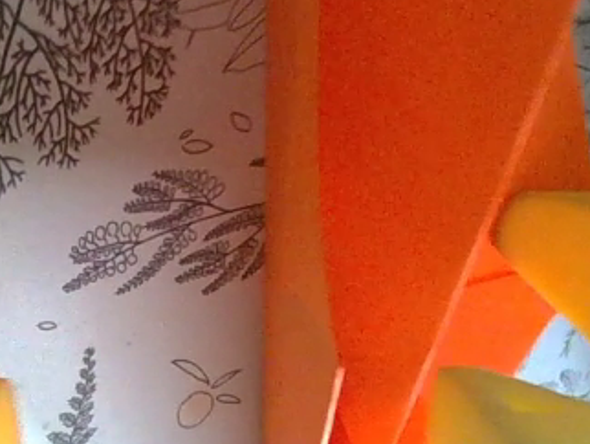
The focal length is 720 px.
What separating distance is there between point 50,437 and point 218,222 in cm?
4.8

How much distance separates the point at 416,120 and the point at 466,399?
0.044m

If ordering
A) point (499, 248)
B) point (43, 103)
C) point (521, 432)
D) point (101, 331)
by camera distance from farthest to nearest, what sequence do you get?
point (499, 248)
point (101, 331)
point (43, 103)
point (521, 432)

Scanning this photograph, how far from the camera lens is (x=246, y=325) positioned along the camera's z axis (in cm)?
14.8

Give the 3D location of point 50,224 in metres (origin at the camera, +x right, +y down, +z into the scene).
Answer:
(-0.039, 0.001, 0.111)

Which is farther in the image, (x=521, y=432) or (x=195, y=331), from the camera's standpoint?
(x=195, y=331)

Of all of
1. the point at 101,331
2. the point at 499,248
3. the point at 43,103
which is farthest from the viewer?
the point at 499,248

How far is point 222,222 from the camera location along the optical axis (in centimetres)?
13.5

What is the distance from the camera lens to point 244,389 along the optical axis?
0.503 feet

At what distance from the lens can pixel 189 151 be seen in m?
0.125

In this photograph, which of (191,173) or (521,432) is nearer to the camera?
(521,432)

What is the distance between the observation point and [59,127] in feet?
0.349

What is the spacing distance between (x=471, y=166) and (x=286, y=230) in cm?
3.3

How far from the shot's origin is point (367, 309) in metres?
0.127

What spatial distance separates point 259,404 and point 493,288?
2.53 inches

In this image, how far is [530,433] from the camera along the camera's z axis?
78 mm

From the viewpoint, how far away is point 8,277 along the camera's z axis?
0.109m

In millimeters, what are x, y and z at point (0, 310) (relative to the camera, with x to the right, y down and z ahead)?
(-46, 14, 110)

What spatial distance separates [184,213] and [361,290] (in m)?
0.034

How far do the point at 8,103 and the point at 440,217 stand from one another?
2.69 inches

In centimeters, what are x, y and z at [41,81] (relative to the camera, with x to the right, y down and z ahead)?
(-3.8, -2.1, 10.2)

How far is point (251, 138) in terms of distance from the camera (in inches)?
5.26

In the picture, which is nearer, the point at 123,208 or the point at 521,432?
the point at 521,432
